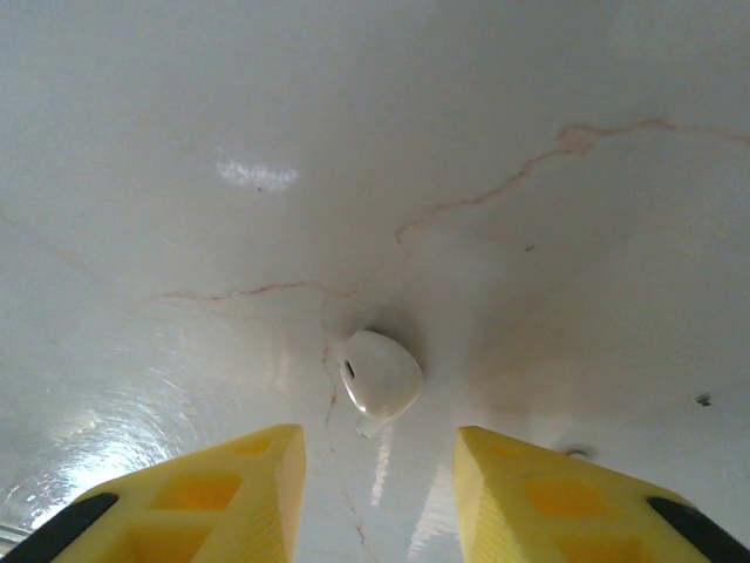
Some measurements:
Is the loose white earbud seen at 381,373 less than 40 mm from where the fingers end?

Yes.

